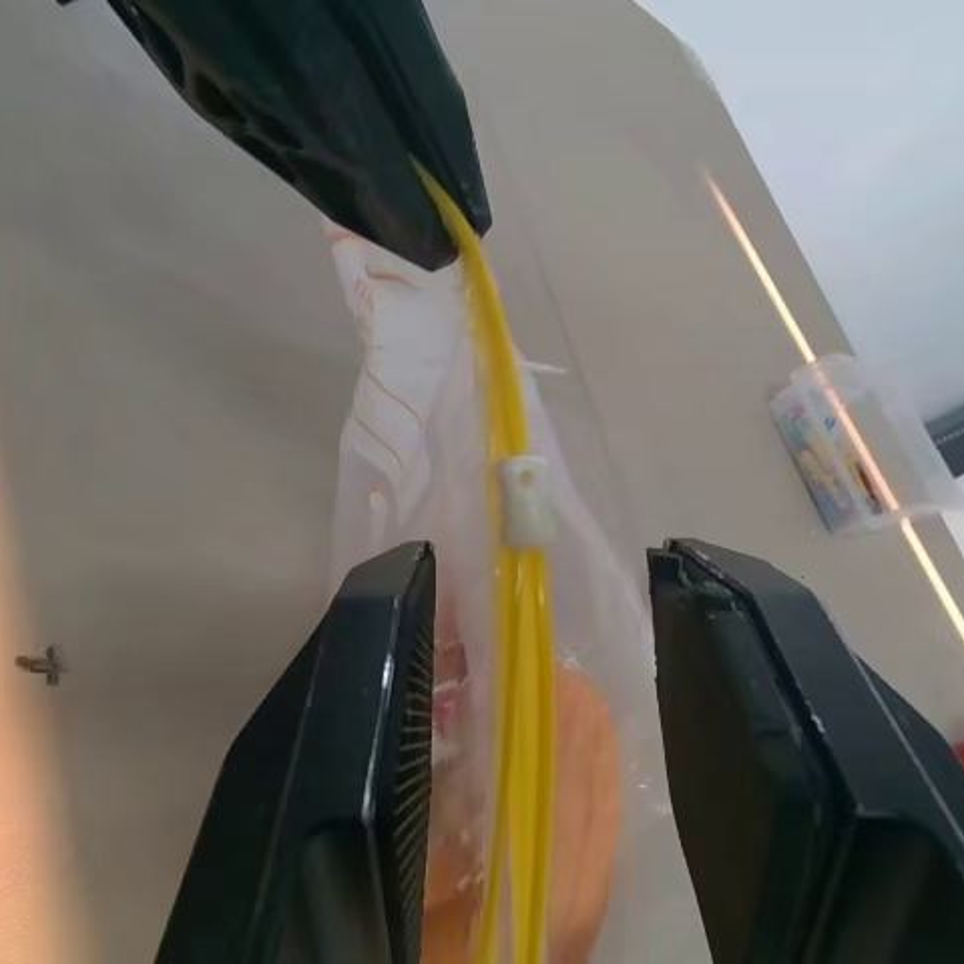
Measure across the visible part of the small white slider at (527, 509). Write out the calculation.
True size ≈ 1.1 cm
Edge pixels: (523, 457), (531, 549)
Size in the image = sqrt((531 - 523)^2 + (549 - 457)^2) = 92 px
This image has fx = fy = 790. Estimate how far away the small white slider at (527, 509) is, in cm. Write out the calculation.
Distance = focal length * true size / size in the image = 790 * 1.1 / 92 = 9.4 cm
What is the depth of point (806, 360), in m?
0.53
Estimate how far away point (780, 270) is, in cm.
60.5
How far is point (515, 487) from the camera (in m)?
0.09
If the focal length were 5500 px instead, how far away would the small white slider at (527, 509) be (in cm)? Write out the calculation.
Distance = focal length * true size / size in the image = 5500 * 1.1 / 92 = 65.8 cm
